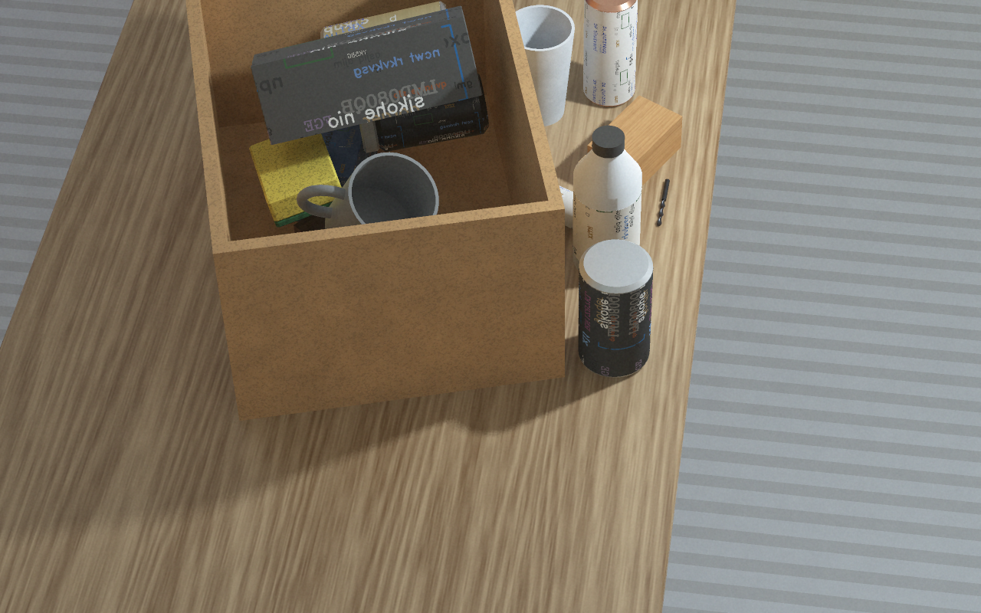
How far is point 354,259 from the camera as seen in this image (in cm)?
200.4

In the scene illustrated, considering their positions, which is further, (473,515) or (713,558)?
(713,558)

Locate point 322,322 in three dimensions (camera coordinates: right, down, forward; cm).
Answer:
(-14.7, 1.4, 205.7)

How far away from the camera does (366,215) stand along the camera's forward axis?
7.003ft

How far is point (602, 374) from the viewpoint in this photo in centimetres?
215.5

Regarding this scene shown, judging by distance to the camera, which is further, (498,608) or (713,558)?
(713,558)

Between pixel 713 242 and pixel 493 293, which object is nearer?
pixel 493 293

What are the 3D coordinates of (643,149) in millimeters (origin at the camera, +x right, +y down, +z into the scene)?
(150, -154, 2301)

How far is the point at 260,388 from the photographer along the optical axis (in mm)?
2107

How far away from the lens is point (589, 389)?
7.057ft

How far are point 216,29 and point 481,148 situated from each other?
0.290 metres

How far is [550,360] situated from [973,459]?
3.631ft

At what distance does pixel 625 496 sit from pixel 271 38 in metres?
0.601

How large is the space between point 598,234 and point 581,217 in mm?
23

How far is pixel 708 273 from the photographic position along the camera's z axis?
130.21 inches

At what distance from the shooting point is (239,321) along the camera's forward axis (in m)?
2.039

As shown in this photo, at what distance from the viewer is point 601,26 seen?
2.323 m
